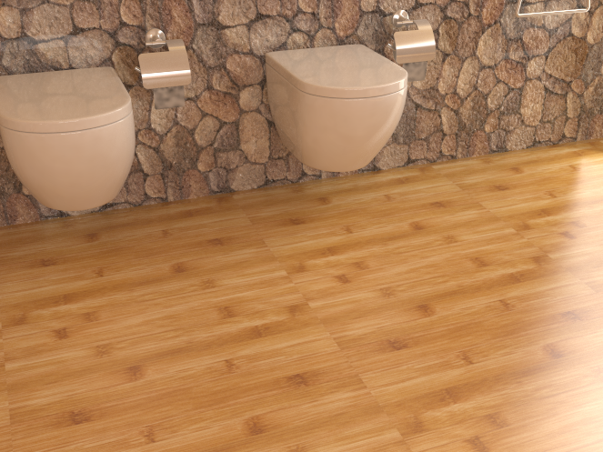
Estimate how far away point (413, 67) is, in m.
2.859
